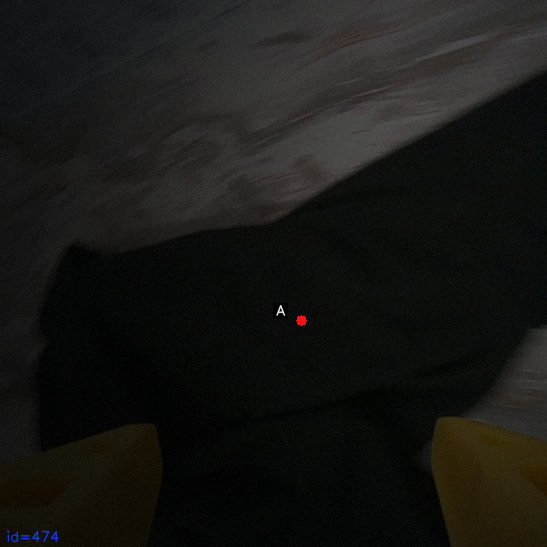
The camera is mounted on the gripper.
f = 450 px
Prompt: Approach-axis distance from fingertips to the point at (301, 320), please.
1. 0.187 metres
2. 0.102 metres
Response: 1

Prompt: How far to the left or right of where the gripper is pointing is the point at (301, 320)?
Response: right 0.007 metres

